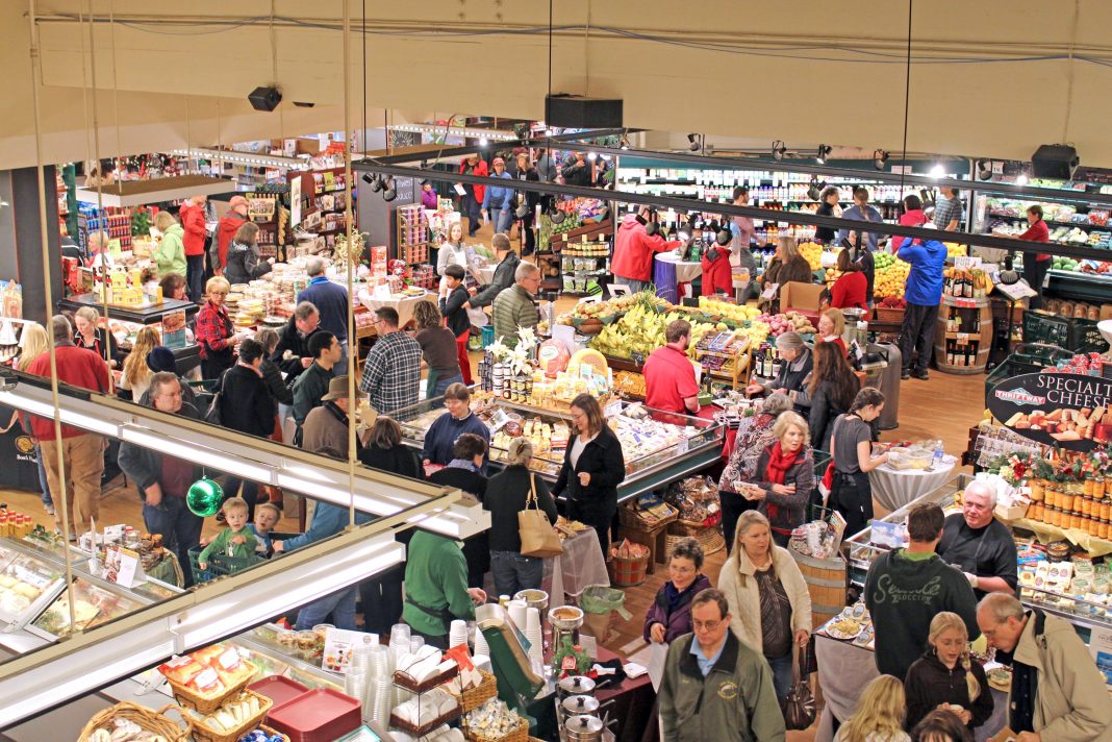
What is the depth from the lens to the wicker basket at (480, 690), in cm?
530.9
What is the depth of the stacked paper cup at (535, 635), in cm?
599.2
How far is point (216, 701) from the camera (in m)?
4.738
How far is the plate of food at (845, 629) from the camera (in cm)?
626.2
